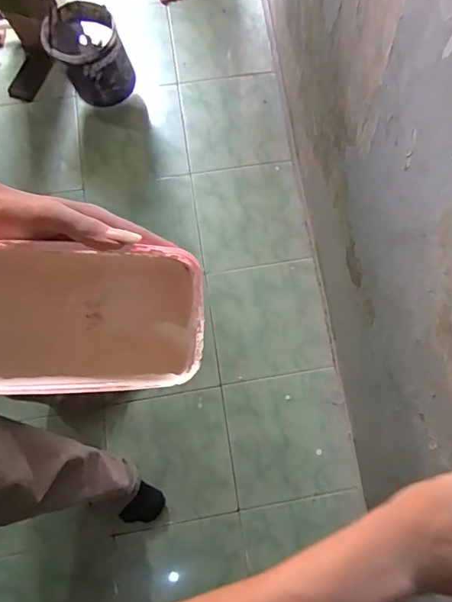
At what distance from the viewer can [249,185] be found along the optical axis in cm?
131.2

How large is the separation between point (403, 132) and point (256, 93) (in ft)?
2.930

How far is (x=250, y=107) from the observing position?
1371 mm

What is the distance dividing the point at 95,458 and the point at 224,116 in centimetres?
96.9

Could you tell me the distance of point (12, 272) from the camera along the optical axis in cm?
42.4

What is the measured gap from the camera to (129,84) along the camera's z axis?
4.048 ft

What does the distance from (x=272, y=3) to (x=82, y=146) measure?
2.244 ft

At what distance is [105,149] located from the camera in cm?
140.1

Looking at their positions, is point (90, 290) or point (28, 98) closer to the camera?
point (90, 290)

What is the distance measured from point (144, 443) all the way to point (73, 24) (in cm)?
107.5

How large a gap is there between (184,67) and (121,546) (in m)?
1.295

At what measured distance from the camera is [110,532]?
116.8 cm

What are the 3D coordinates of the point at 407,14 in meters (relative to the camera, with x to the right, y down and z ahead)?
(0.209, -0.331, 0.514)

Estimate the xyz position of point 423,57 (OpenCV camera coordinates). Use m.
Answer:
(0.218, -0.269, 0.492)

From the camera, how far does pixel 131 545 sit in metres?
1.154

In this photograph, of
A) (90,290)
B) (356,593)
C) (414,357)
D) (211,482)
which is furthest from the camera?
(211,482)

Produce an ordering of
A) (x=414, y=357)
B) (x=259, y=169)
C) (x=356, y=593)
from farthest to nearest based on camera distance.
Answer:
(x=259, y=169) > (x=414, y=357) > (x=356, y=593)

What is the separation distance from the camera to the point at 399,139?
0.608 m

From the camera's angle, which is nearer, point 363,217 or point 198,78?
point 363,217

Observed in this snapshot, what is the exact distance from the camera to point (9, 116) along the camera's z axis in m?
1.399

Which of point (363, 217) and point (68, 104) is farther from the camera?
point (68, 104)

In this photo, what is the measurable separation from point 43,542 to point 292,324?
77.3 centimetres

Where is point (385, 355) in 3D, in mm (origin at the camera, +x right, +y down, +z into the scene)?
(276, 93, 800)
